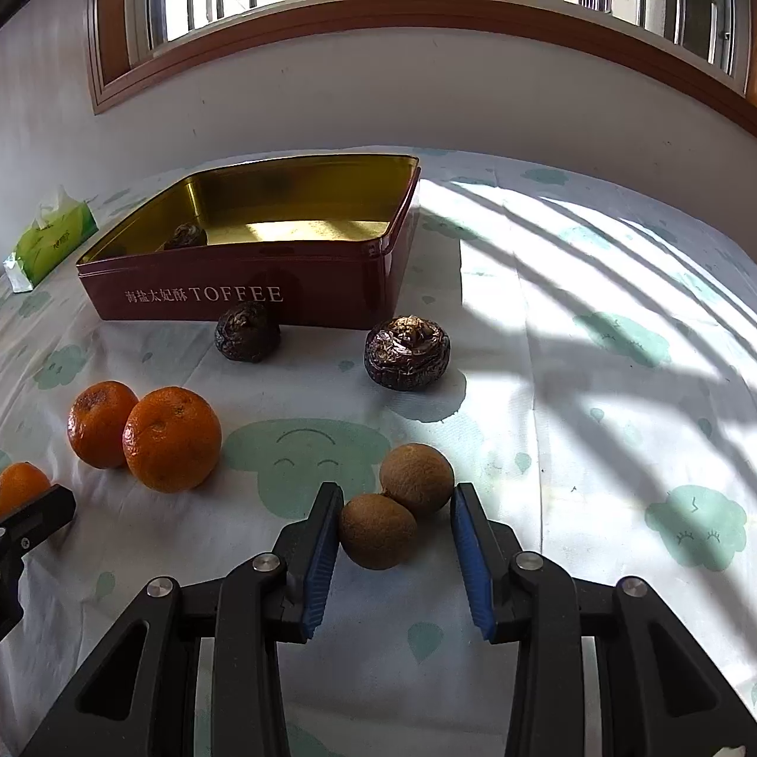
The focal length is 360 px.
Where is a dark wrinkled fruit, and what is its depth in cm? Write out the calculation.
Position in the image: (406, 350)
Edge pixels: (364, 353), (449, 353)
Span in the image = 449 - 364 = 85 px
Physical span ≈ 3.7 cm
Distance = focal length × physical span / span in the image = 360 × 3.7 / 85 = 15.7 cm
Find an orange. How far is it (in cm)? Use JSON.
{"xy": [173, 429], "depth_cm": 11.3}
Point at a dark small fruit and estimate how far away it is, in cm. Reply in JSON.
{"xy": [376, 528], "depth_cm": 10.1}
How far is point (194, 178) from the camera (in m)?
0.275
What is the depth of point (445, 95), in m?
0.439
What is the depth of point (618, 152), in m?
0.431
